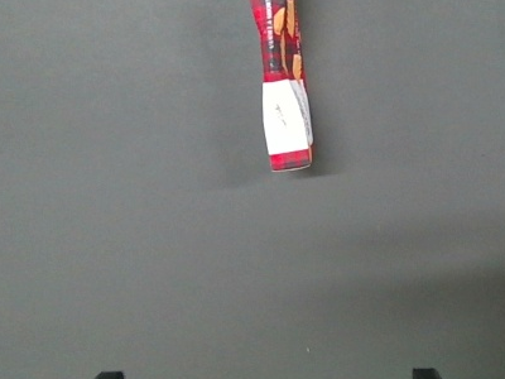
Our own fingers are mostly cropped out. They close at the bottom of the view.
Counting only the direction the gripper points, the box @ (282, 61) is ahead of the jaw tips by 13.7 in.
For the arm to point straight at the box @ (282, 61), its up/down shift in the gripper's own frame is 5.9 in up.
